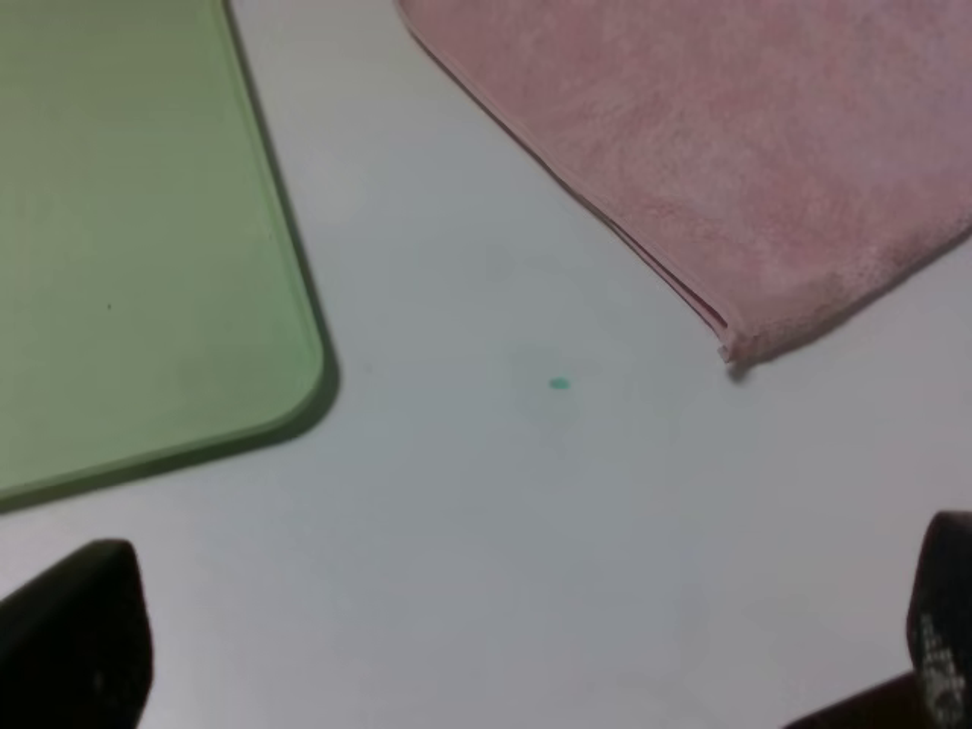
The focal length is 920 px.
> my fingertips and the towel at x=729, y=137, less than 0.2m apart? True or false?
false
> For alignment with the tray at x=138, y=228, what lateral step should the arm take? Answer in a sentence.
The left/right displacement of the tray at x=138, y=228 relative to the tool tip is 0.171m to the left.
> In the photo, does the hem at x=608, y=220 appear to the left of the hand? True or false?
false
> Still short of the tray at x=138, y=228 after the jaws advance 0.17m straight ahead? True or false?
true
